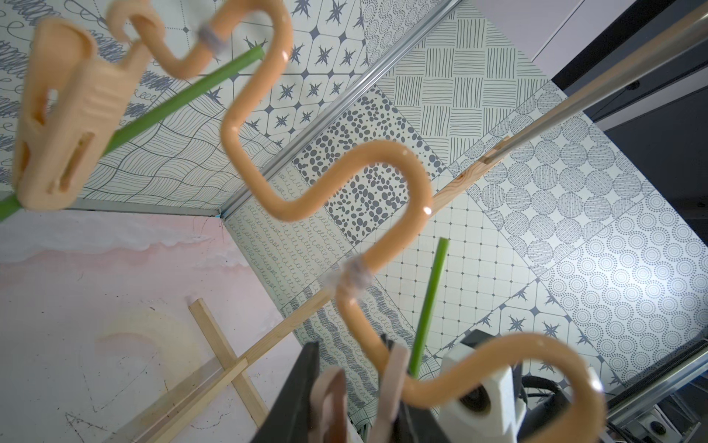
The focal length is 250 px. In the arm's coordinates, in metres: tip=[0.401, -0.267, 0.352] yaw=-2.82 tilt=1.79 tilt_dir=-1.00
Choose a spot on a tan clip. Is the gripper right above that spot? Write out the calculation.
Tan clip: at (328, 394)
Where the gripper would land: below the image
Offset right in the image ≈ -0.009 m
Offset up in the image ≈ -0.025 m, after correcting for the viewing angle (in raw pixels, the point is above the landing spot)
Image right, in the arm's axes = (cos(yaw), sin(yaw)) = (cos(-2.82), sin(-2.82)) = (-0.949, -0.316)
Image up, in the arm's axes = (-sin(yaw), cos(yaw)) = (0.316, -0.949)
Move = offset right × image right + offset up × image up = -0.009 × (-0.949, -0.316) + (-0.025) × (0.316, -0.949) = (0.001, 0.027) m
New position = tip + move = (0.401, -0.267) + (0.001, 0.027) = (0.402, -0.240) m
Distance to move = √(0.001² + 0.027²) = 0.027 m
Lined up (within 0.02 m)? 0.027 ≥ 0.02, so no
